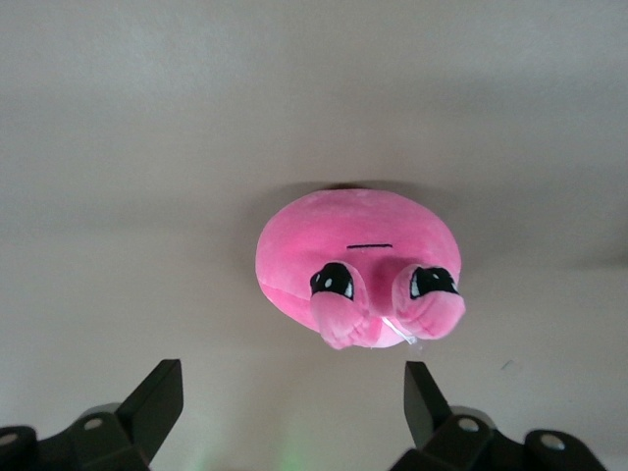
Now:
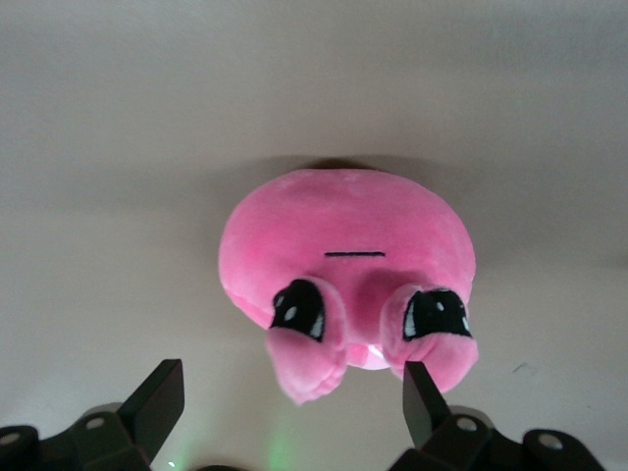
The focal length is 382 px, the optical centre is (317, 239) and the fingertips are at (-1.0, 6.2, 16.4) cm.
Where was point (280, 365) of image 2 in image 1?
[323, 317]
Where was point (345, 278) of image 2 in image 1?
[364, 263]
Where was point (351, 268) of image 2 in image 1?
[368, 256]
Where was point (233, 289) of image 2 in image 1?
[270, 283]
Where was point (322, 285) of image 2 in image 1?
[348, 265]
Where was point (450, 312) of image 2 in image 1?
[443, 279]
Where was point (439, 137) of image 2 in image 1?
[427, 166]
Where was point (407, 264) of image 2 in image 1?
[409, 252]
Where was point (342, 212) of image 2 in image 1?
[358, 216]
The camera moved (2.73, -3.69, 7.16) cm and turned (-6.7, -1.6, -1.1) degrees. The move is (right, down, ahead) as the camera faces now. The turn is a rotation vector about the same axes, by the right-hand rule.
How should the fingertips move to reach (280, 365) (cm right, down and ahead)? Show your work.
Match in image 1: (323, 317)
Lens distortion: small
Without the rotation = (323, 317) rotated by (6.7, 1.6, 1.1) degrees = (332, 272)
Parallax in y = 272 − 365 = -93 px
Pixels from centre = 272 − 239 = 33 px
Depth = (focal length × move down − pixels from centre × move ahead) / parallax = (382 × (-3.69) − 33 × 7.16) / (-93) = (-1409.58 − 236.28) / (-93) = -1645.86 / (-93) = 17.7 cm
Right of the camera = (x − centre x) × depth / focal length = (280 − 317) × 17.7 / 382 = -1.7 cm
Down from the camera = (y − centre y) × depth / focal length = (365 − 239) × 17.7 / 382 = 5.8 cm
Offset = (right, down, depth) − fingertips = (-1.7, 5.8, 17.7) − (-1.0, 6.2, 16.4) = (-0.7, -0.4, 1.3) cm
Between the fingers? maybe
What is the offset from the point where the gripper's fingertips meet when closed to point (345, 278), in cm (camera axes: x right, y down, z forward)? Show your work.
Match in image 1: (364, 263)
Lens distortion: small
Without the rotation = (364, 263) rotated by (6.7, 1.6, 1.1) degrees = (375, 219)
Parallax in y = 219 − 278 = -59 px
Pixels from centre = 219 − 239 = -20 px
Depth = (focal length × move down − pixels from centre × move ahead) / parallax = (382 × (-3.69) − (-20) × 7.16) / (-59) = (-1409.58 − (-143.2)) / (-59) = -1266.38 / (-59) = 21.5 cm
Right of the camera = (x − centre x) × depth / focal length = (345 − 317) × 21.5 / 382 = 1.6 cm
Down from the camera = (y − centre y) × depth / focal length = (278 − 239) × 21.5 / 382 = 2.2 cm
Offset = (right, down, depth) − fingertips = (1.6, 2.2, 21.5) − (-1.0, 6.2, 16.4) = (2.6, -4.0, 5.1) cm
Between the fingers? no
